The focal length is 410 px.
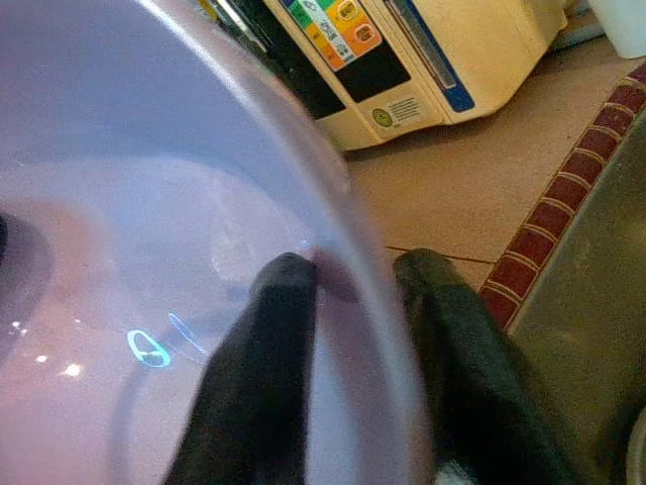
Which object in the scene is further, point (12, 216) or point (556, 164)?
point (556, 164)

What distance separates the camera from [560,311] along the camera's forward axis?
0.650 feet

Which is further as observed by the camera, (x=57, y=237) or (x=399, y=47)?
(x=399, y=47)

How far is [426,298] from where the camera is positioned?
7.2 cm

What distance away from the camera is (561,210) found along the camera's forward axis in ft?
0.67

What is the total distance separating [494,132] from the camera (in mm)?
286

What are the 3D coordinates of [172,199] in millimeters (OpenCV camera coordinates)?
(-41, -11, 111)

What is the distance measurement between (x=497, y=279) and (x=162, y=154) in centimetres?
16.0

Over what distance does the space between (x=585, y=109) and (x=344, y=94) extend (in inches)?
7.02

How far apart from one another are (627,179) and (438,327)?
0.706ft

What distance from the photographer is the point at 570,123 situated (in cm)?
24.0

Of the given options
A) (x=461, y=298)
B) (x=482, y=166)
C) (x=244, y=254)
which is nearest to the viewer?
(x=461, y=298)

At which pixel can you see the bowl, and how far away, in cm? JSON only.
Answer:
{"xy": [131, 203], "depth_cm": 11.4}

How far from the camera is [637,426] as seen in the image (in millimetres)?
223

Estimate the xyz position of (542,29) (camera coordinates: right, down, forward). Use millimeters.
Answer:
(150, -142, 275)

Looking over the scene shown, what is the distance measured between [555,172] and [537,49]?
0.11m

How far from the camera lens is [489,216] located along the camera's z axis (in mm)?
229

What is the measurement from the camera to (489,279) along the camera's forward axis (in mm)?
198
